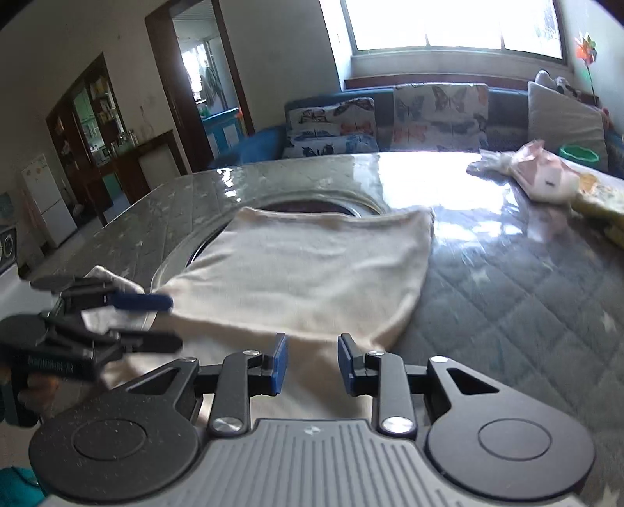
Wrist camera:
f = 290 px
What distance is the garment at column 312, row 265 from the camera at?
A: 30.3 cm B: 63.0 cm C: 130.7 cm
-> A
Please tell me the depth of point column 282, row 105 as seen from the camera.
A: 281.5 cm B: 407.2 cm C: 194.6 cm
-> C
How far is it from the garment at column 312, row 265 over to point column 282, row 105?
A: 119.3 cm B: 359.3 cm C: 207.1 cm
-> C
Is point column 126, row 105 set back farther from the camera than point column 262, row 367?
A: No B: Yes
-> B
What's the z-distance of point column 194, row 289 from the camera?
A: 31.4 cm B: 15.0 cm
-> A
Compute the depth of point column 500, row 63 in camera coordinates.
A: 327.0 cm B: 155.7 cm
-> B
Say the depth of point column 156, row 222.
A: 27.2 cm B: 7.0 cm C: 53.5 cm D: 13.8 cm
-> C
Guess how far point column 412, row 124 is from the lens.
A: 720.7 cm B: 1570.4 cm C: 330.8 cm D: 151.8 cm
-> D
